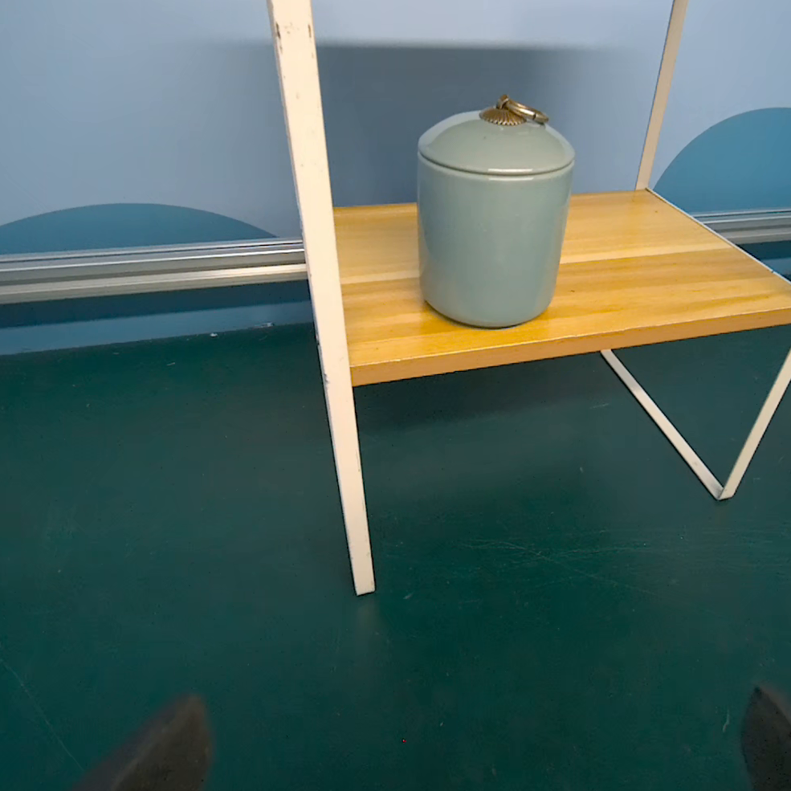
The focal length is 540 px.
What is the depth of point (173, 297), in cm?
52.9
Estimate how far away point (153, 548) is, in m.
0.344
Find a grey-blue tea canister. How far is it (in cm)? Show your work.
Position in the image: (496, 162)
Opposite edges: (418, 212), (567, 212)
Span in the image = 567 - 418 = 149 px
Physical span ≈ 6.8 cm
Depth = focal length × physical span / span in the image = 540 × 6.8 / 149 = 24.6 cm
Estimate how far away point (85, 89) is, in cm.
44.0
